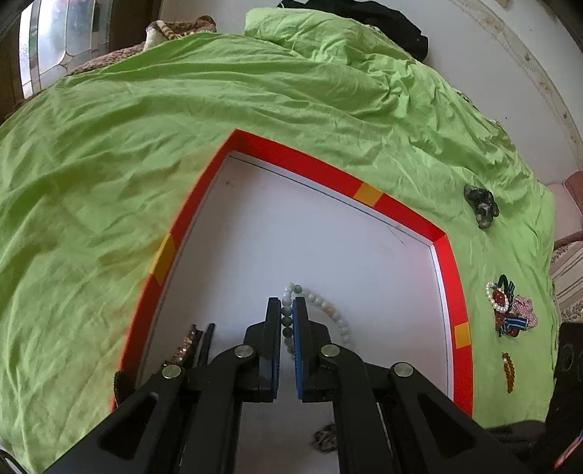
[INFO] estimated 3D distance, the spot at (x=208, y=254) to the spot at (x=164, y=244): 3.7 centimetres
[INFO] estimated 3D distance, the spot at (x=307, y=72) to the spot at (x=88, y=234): 38.4 centimetres
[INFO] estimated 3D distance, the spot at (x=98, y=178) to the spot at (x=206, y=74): 24.7 centimetres
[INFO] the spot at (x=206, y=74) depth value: 27.5 centimetres
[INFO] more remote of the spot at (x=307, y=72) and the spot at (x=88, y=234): The spot at (x=307, y=72)
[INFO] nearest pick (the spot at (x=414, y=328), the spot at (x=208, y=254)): The spot at (x=208, y=254)
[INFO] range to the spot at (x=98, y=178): 13.1 centimetres
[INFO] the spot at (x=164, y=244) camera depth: 10.8 centimetres
